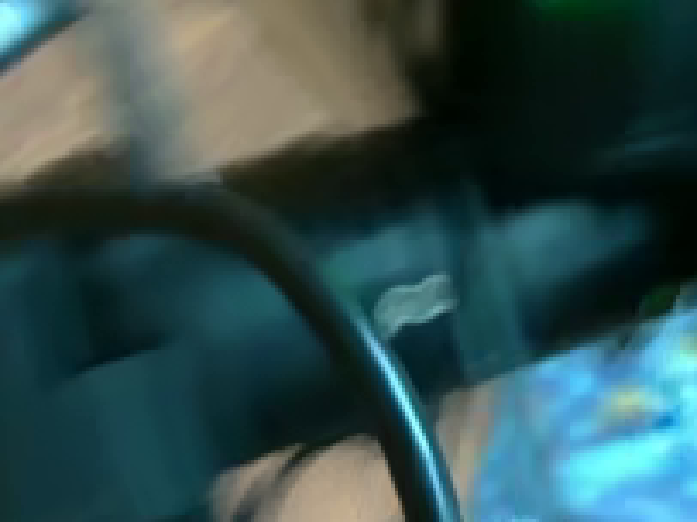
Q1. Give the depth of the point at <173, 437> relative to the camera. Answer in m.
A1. 0.172 metres from the camera.

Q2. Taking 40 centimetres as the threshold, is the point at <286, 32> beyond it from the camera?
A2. yes

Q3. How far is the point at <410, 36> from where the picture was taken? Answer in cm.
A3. 19.8 centimetres, roughly.

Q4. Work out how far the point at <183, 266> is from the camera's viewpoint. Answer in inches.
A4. The depth is 6.8 inches.

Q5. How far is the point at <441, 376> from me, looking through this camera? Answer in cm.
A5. Looks like 20.9 centimetres.

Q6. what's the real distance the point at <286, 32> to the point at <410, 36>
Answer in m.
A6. Best guess: 0.806 metres.

